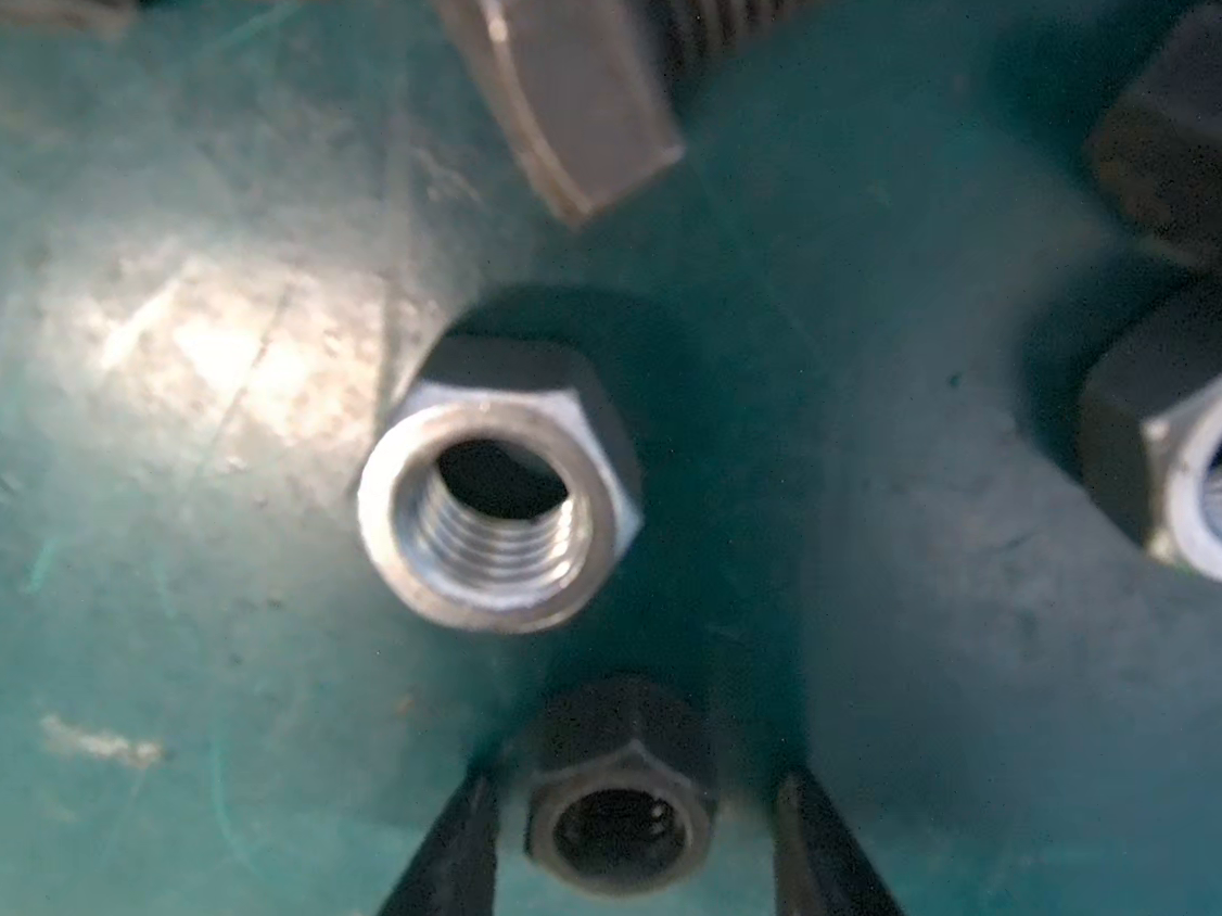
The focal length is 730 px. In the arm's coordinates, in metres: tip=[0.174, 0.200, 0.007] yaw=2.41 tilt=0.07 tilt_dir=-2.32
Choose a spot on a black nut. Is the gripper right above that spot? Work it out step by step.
Black nut: at (618, 766)
Where the gripper would land: (614, 838)
Gap right in the picture ≈ 0.001 m
Gap up in the picture ≈ 0.025 m
Picture right, in the arm's axes = (cos(yaw), sin(yaw)) = (cos(2.41), sin(2.41)) = (-0.744, 0.668)
Picture up, in the arm's axes = (-sin(yaw), cos(yaw)) = (-0.668, -0.744)
Move = gap right · picture right + gap up · picture up = 0.001 · (-0.744, 0.668) + 0.025 · (-0.668, -0.744) = (-0.017, -0.018) m
Target = tip + move = (0.174, 0.200) + (-0.017, -0.018) = (0.157, 0.182) m
Length of the move = √((-0.017)² + (-0.018)²) = 0.025 m
Lined up (within 0.02 m)? 0.025 ≥ 0.02, so no
